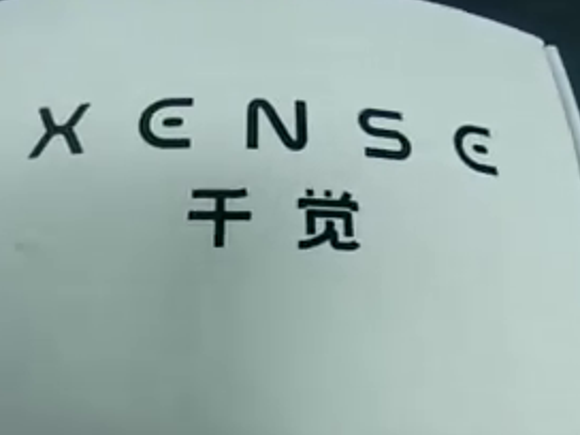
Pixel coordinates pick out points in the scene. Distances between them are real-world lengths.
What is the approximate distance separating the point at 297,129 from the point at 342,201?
0.021 meters

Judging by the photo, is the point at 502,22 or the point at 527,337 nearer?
the point at 527,337

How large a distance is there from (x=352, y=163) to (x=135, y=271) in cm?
5.6

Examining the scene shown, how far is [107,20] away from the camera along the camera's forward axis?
112 millimetres

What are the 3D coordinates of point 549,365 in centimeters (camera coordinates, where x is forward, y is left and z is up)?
(10.1, -7.0, -3.4)

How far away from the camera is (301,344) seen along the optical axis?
9.0cm

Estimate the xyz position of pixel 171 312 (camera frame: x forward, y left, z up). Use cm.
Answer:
(8.8, 2.4, -1.9)

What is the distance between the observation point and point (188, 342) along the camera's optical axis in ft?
0.285

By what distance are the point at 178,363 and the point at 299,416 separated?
2.8 centimetres

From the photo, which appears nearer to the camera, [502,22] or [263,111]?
[263,111]

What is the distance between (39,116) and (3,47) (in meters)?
0.034

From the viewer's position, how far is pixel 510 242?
109mm

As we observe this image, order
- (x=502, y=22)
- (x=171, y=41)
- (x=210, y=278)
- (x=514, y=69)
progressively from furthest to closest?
1. (x=502, y=22)
2. (x=514, y=69)
3. (x=171, y=41)
4. (x=210, y=278)

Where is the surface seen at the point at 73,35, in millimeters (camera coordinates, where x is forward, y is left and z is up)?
(110, 58, 55)

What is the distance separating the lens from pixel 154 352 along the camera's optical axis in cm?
8.5

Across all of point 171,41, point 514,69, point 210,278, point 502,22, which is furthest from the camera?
point 502,22

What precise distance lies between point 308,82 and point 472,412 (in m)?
0.090

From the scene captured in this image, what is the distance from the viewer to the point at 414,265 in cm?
10.1

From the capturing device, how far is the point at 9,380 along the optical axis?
79 mm

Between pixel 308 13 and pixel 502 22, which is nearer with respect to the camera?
pixel 308 13

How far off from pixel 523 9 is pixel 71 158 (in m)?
0.241

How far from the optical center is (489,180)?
114 millimetres

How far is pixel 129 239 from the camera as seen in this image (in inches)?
3.63
